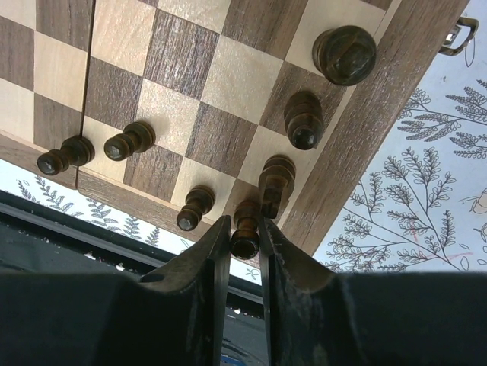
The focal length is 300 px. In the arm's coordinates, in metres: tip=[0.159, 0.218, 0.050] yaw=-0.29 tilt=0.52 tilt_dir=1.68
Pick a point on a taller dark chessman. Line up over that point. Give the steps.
Taller dark chessman: at (276, 183)
Spot straight below the gripper: (243, 225)
Error right in the image ≈ 0.017 m
Error up in the image ≈ 0.030 m
Image right, in the arm's axes = (cos(yaw), sin(yaw)) = (cos(-0.29), sin(-0.29)) = (0.958, -0.286)
Image up, in the arm's axes = (-sin(yaw), cos(yaw)) = (0.286, 0.958)
Move = error right · image right + error up · image up = 0.017 · (0.958, -0.286) + 0.030 · (0.286, 0.958) = (0.025, 0.024) m
Target = tip + move = (0.159, 0.218) + (0.025, 0.024) = (0.184, 0.242) m
Distance to move = √(0.025² + 0.024²) = 0.035 m
Lined up already (within 0.02 m)? 0.035 ≥ 0.02, so no
